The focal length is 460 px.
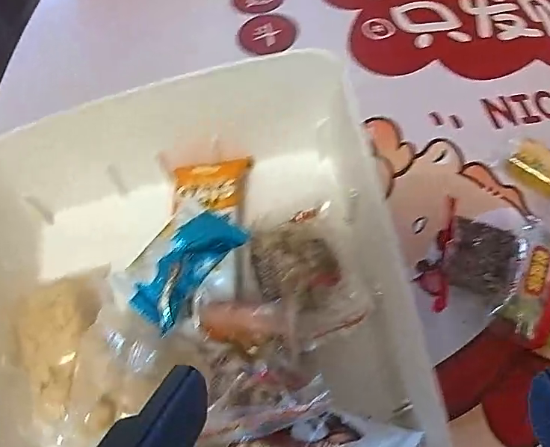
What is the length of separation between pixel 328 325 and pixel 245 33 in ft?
0.92

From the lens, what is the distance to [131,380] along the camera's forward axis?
19.9cm

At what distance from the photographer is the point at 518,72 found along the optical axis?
32.6cm

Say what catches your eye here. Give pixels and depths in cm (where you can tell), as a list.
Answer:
- white bin [343,173]
- red-edged packet [549,289]: 21.8 cm
- small yellow packet [538,166]: 26.2 cm

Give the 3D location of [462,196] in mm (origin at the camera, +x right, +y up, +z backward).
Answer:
(120, 18, -278)

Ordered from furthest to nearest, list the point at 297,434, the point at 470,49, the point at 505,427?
the point at 470,49, the point at 505,427, the point at 297,434

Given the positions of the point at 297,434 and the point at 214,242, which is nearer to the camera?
the point at 297,434

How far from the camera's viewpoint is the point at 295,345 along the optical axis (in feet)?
0.71

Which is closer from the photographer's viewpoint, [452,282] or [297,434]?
[297,434]

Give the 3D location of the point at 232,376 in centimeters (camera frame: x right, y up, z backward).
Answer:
(-2.1, -6.8, -19.9)

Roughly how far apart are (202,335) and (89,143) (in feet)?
0.46

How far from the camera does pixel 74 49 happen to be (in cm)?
43.1

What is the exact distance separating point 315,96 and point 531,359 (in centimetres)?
19.7

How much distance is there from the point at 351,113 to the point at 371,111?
0.388ft

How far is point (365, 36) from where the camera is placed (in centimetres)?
36.7

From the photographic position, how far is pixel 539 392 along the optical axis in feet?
0.30

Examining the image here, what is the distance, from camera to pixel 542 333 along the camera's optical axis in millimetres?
212

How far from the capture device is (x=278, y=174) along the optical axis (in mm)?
302
